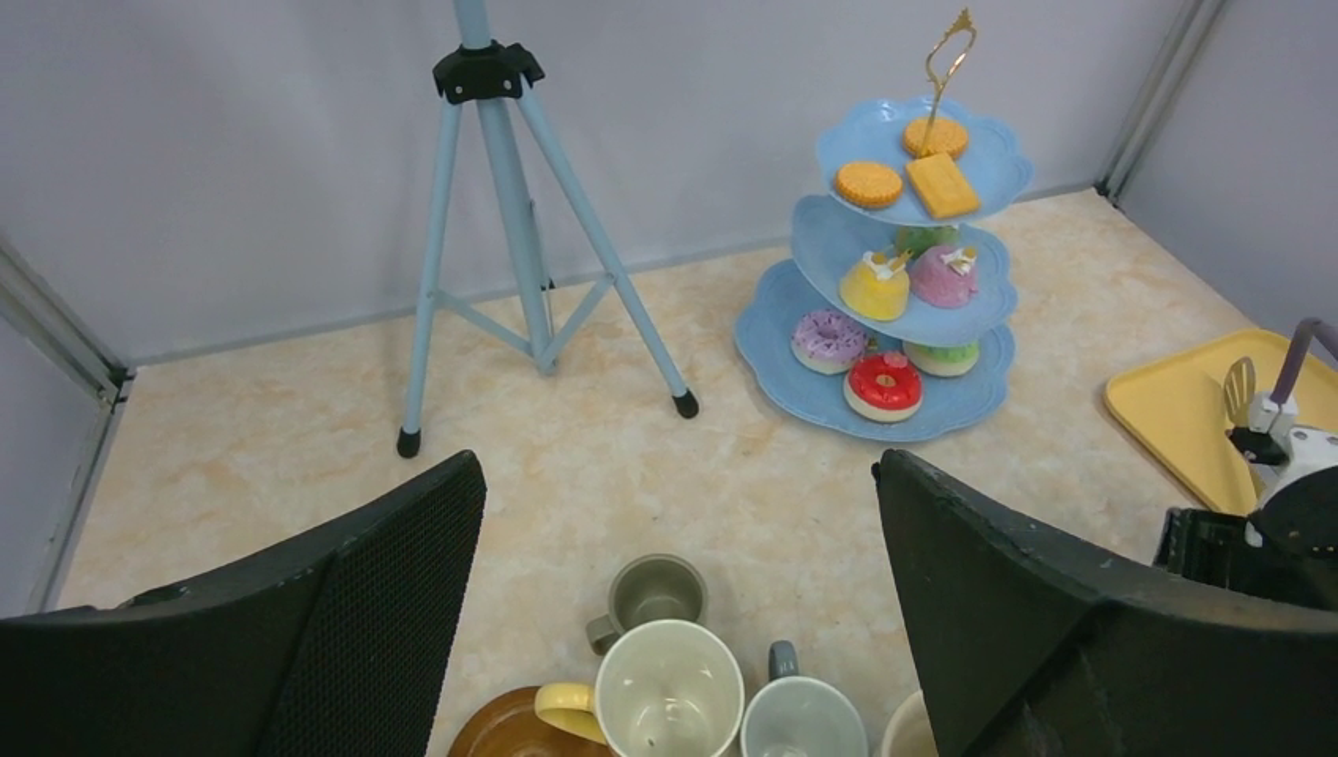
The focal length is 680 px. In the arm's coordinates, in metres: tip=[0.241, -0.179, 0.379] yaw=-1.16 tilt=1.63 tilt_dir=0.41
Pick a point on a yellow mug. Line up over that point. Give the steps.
Yellow mug: at (661, 702)
Going straight down, the gripper lands: below the picture
Error right in the picture ≈ -0.013 m
Error up in the picture ≈ 0.069 m
Picture right, in the arm's axes = (cos(yaw), sin(yaw)) = (cos(-1.16), sin(-1.16)) = (0.399, -0.917)
Picture up, in the arm's axes = (-sin(yaw), cos(yaw)) = (0.917, 0.399)
Move = error right × picture right + error up × picture up = -0.013 × (0.399, -0.917) + 0.069 × (0.917, 0.399) = (0.058, 0.039) m
New position = tip + move = (0.241, -0.179) + (0.058, 0.039) = (0.299, -0.140) m
Distance to move = √(0.058² + 0.039²) = 0.070 m
Lined up before the move (within 0.02 m)? 0.070 ≥ 0.02, so no
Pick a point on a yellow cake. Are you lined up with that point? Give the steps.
Yellow cake: at (876, 284)
Going straight down, the gripper lands: below the picture
Error right in the picture ≈ 0.154 m
Error up in the picture ≈ 0.334 m
Picture right, in the arm's axes = (cos(yaw), sin(yaw)) = (cos(-1.16), sin(-1.16)) = (0.399, -0.917)
Picture up, in the arm's axes = (-sin(yaw), cos(yaw)) = (0.917, 0.399)
Move = error right × picture right + error up × picture up = 0.154 × (0.399, -0.917) + 0.334 × (0.917, 0.399) = (0.368, -0.008) m
New position = tip + move = (0.241, -0.179) + (0.368, -0.008) = (0.609, -0.187) m
Distance to move = √(0.368² + (-0.008)²) = 0.368 m
Lined up (within 0.02 m)? 0.368 ≥ 0.02, so no
